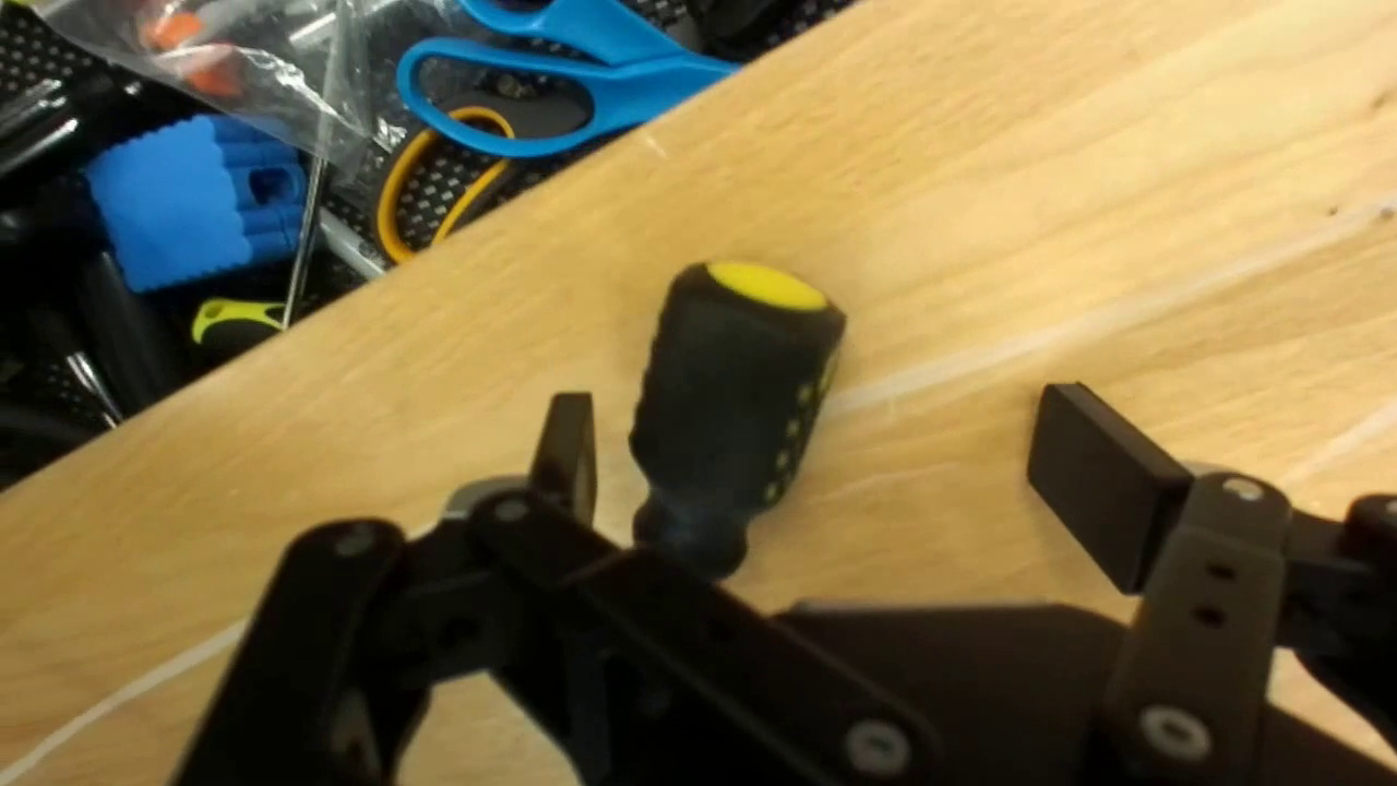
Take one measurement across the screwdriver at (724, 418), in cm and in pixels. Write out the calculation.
Actual size ≈ 2.8 cm
Edge pixels: (641, 390), (807, 446)
Size in the image = √((807 - 641)² + (446 - 390)²) = 175 px
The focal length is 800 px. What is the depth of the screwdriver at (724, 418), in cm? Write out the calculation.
Distance from the camera = focal length · actual size / size in the image = 800 · 2.8 / 175 = 12.8 cm
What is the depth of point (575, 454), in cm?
12.2
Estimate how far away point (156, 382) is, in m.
0.231
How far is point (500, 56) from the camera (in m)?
0.198
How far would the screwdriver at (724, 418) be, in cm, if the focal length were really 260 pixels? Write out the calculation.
Distance from the camera = focal length · actual size / size in the image = 260 · 2.8 / 175 = 4.2 cm
